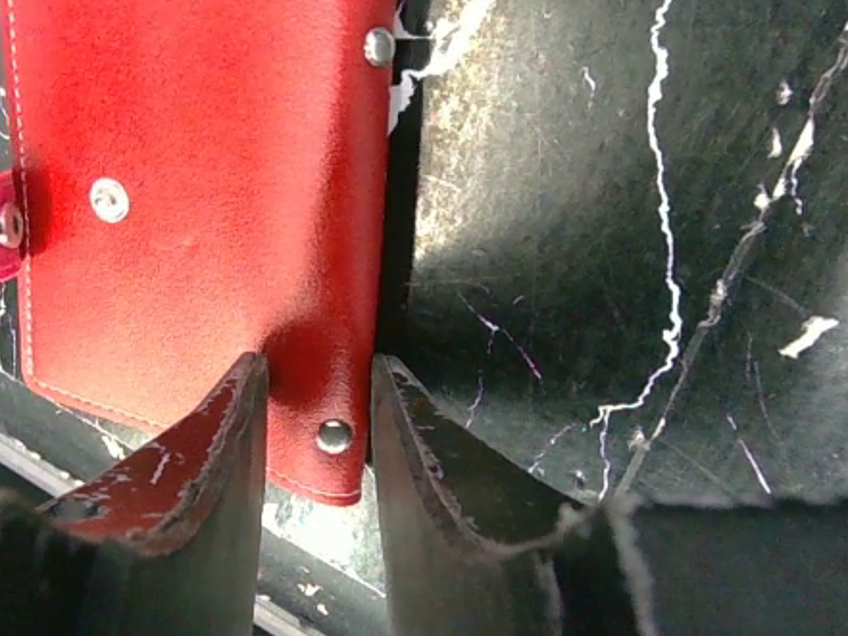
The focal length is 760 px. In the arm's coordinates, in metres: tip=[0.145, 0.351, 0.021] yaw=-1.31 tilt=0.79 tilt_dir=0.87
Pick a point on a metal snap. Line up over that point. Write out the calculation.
Metal snap: at (112, 204)
Where the gripper would land: (321, 378)
Gap right in the picture ≈ -0.042 m
Gap up in the picture ≈ 0.034 m
Picture right, in the arm's axes = (cos(yaw), sin(yaw)) = (cos(-1.31), sin(-1.31)) = (0.258, -0.966)
Picture up, in the arm's axes = (-sin(yaw), cos(yaw)) = (0.966, 0.258)
Move = gap right · picture right + gap up · picture up = -0.042 · (0.258, -0.966) + 0.034 · (0.966, 0.258) = (0.022, 0.049) m
New position = tip + move = (0.145, 0.351) + (0.022, 0.049) = (0.167, 0.400) m
Distance to move = √(0.022² + 0.049²) = 0.054 m
Already lined up (within 0.02 m)? 0.054 ≥ 0.02, so no
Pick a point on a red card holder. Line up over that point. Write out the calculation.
Red card holder: at (197, 95)
Where the gripper would land: (321, 378)
Gap right in the picture ≈ -0.019 m
Gap up in the picture ≈ 0.055 m
Picture right, in the arm's axes = (cos(yaw), sin(yaw)) = (cos(-1.31), sin(-1.31)) = (0.258, -0.966)
Picture up, in the arm's axes = (-sin(yaw), cos(yaw)) = (0.966, 0.258)
Move = gap right · picture right + gap up · picture up = -0.019 · (0.258, -0.966) + 0.055 · (0.966, 0.258) = (0.048, 0.033) m
New position = tip + move = (0.145, 0.351) + (0.048, 0.033) = (0.193, 0.384) m
Distance to move = √(0.048² + 0.033²) = 0.058 m
Already lined up (within 0.02 m)? 0.058 ≥ 0.02, so no
